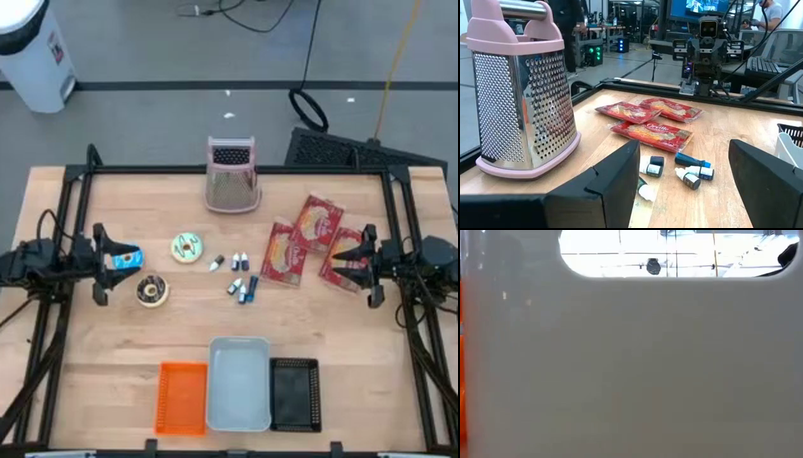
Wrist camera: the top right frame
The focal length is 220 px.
How far is the perforated shiny metal grater at (525, 100) from my fingertips in inches? A rough figure will do. Reply in plain English. Answer: Around 11 inches to the perforated shiny metal grater at (525, 100).
